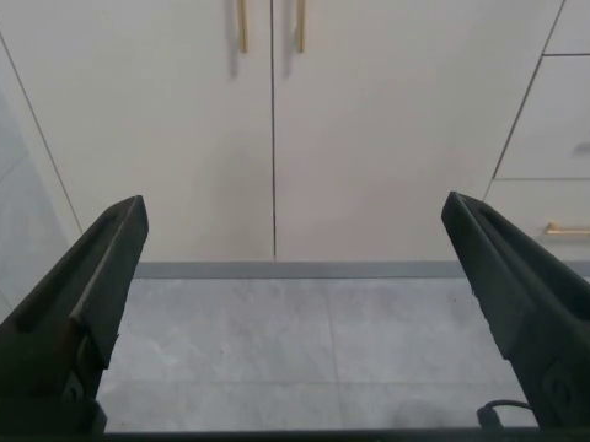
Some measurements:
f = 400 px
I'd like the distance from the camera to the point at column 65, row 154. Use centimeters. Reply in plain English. Measured from the camera, the point at column 65, row 154 is 68.1 centimeters away.
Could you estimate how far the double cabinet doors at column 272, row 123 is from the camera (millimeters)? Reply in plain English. The double cabinet doors at column 272, row 123 is at a depth of 680 millimeters.
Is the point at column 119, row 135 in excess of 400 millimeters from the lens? Yes
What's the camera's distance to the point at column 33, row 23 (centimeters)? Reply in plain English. Along the camera's viewing axis, the point at column 33, row 23 is 54.5 centimeters out.
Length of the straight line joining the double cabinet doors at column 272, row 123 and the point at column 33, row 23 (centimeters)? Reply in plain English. distance from the double cabinet doors at column 272, row 123 to the point at column 33, row 23 is roughly 38.1 centimeters
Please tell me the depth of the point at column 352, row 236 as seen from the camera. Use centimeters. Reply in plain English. The point at column 352, row 236 is at a depth of 86.3 centimeters.
